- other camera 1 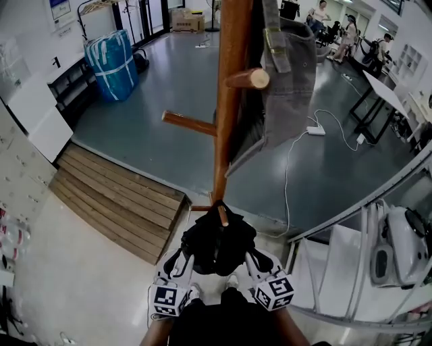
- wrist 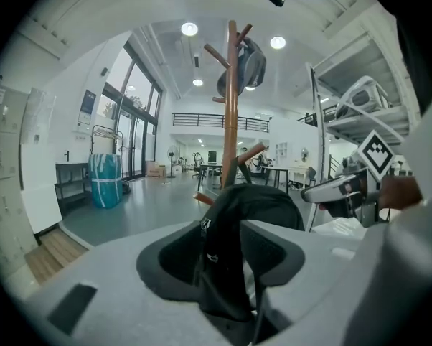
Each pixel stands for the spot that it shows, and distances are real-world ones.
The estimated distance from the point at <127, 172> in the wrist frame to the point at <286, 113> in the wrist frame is 8.33 m.
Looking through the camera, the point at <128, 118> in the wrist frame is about 2.87 m away.
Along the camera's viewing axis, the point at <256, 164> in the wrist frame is 5.02 m out.
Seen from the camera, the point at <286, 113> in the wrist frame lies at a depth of 5.28 m.
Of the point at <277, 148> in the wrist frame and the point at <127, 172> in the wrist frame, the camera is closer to the point at <127, 172> in the wrist frame.
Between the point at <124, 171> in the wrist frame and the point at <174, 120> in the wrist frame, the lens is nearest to the point at <124, 171> in the wrist frame.
